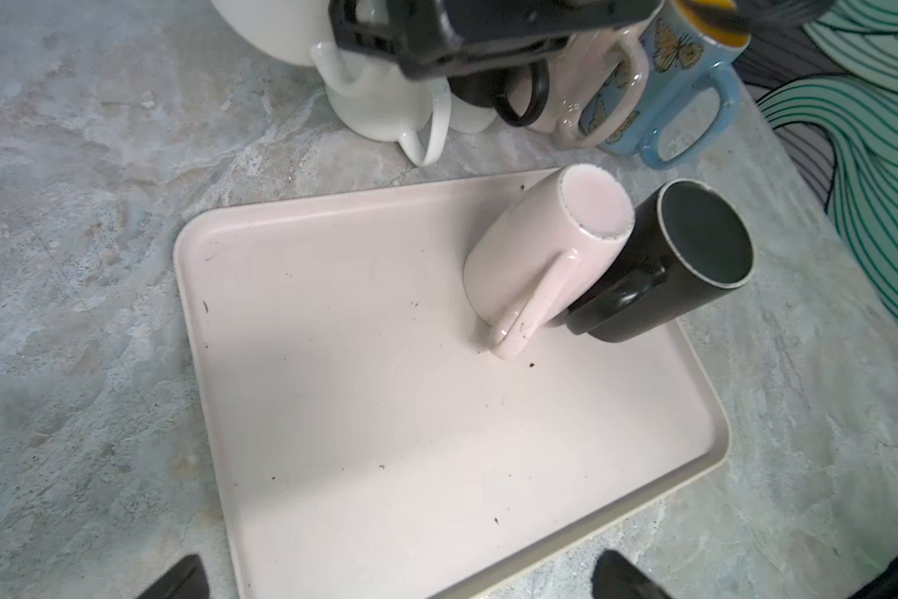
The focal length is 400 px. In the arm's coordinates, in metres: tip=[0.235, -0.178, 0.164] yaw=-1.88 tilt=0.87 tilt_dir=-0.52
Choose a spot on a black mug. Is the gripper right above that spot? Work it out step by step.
Black mug: at (684, 259)
Spot straight below the gripper: (331, 537)
Gap right in the picture ≈ 0.200 m
Gap up in the picture ≈ 0.148 m
Picture right, in the arm's axes = (cos(yaw), sin(yaw)) = (cos(-1.88), sin(-1.88)) = (-0.304, -0.953)
Picture up, in the arm's axes = (-sin(yaw), cos(yaw)) = (0.953, -0.304)
Move = gap right × picture right + gap up × picture up = 0.200 × (-0.304, -0.953) + 0.148 × (0.953, -0.304) = (0.080, -0.236) m
New position = tip + move = (0.235, -0.178) + (0.080, -0.236) = (0.315, -0.414) m
Length of the move = √(0.080² + (-0.236)²) = 0.249 m
Lined up (within 0.02 m)? 0.249 ≥ 0.02, so no
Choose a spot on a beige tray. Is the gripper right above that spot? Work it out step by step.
Beige tray: at (416, 463)
Spot straight below the gripper: (331, 537)
Gap right in the picture ≈ 0.052 m
Gap up in the picture ≈ 0.041 m
Picture right, in the arm's axes = (cos(yaw), sin(yaw)) = (cos(-1.88), sin(-1.88)) = (-0.304, -0.953)
Picture up, in the arm's axes = (-sin(yaw), cos(yaw)) = (0.953, -0.304)
Move = gap right × picture right + gap up × picture up = 0.052 × (-0.304, -0.953) + 0.041 × (0.953, -0.304) = (0.023, -0.062) m
New position = tip + move = (0.235, -0.178) + (0.023, -0.062) = (0.258, -0.240) m
Length of the move = √(0.023² + (-0.062)²) = 0.066 m
Lined up (within 0.02 m)? 0.066 ≥ 0.02, so no
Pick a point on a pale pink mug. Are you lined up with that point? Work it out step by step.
Pale pink mug: at (554, 239)
Spot straight below the gripper: (331, 537)
Gap right in the picture ≈ 0.112 m
Gap up in the picture ≈ 0.150 m
Picture right, in the arm's axes = (cos(yaw), sin(yaw)) = (cos(-1.88), sin(-1.88)) = (-0.304, -0.953)
Picture up, in the arm's axes = (-sin(yaw), cos(yaw)) = (0.953, -0.304)
Move = gap right × picture right + gap up × picture up = 0.112 × (-0.304, -0.953) + 0.150 × (0.953, -0.304) = (0.109, -0.152) m
New position = tip + move = (0.235, -0.178) + (0.109, -0.152) = (0.344, -0.330) m
Length of the move = √(0.109² + (-0.152)²) = 0.187 m
Lined up (within 0.02 m)? 0.187 ≥ 0.02, so no
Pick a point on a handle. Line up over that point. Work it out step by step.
Handle: at (720, 77)
Spot straight below the gripper: (331, 537)
Gap right in the picture ≈ 0.284 m
Gap up in the picture ≈ 0.318 m
Picture right, in the arm's axes = (cos(yaw), sin(yaw)) = (cos(-1.88), sin(-1.88)) = (-0.304, -0.953)
Picture up, in the arm's axes = (-sin(yaw), cos(yaw)) = (0.953, -0.304)
Move = gap right × picture right + gap up × picture up = 0.284 × (-0.304, -0.953) + 0.318 × (0.953, -0.304) = (0.217, -0.367) m
New position = tip + move = (0.235, -0.178) + (0.217, -0.367) = (0.452, -0.545) m
Length of the move = √(0.217² + (-0.367)²) = 0.426 m
Lined up to begin with (within 0.02 m)? 0.426 ≥ 0.02, so no
